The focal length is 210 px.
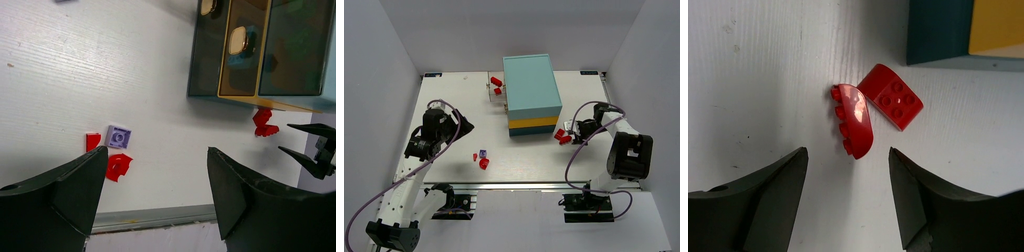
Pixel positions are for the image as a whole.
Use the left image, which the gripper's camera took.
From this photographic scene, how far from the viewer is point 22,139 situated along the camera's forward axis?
0.912 feet

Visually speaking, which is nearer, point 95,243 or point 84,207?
point 84,207

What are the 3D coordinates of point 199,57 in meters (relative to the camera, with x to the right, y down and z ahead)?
(0.066, -0.133, 0.388)

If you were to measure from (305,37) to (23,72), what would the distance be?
35.1 centimetres

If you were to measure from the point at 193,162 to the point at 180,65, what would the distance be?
0.204m

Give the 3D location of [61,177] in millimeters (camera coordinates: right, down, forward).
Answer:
(-44, 21, 87)

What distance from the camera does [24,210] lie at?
62 mm

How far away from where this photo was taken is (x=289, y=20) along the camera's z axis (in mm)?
250

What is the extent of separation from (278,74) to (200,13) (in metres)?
0.216

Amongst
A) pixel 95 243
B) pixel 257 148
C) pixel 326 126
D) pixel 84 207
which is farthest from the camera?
pixel 257 148

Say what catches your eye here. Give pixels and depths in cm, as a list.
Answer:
- purple plate [118,137]: 33.7 cm
- red half-round [118,166]: 34.4 cm
- red chip [93,140]: 31.4 cm

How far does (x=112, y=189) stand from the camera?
0.357 meters

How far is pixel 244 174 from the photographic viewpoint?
91mm

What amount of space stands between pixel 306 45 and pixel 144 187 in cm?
32.9

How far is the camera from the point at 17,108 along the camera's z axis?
271 mm

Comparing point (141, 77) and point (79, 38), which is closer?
point (79, 38)

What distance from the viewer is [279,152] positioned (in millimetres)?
630

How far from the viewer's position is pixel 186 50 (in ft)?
1.316
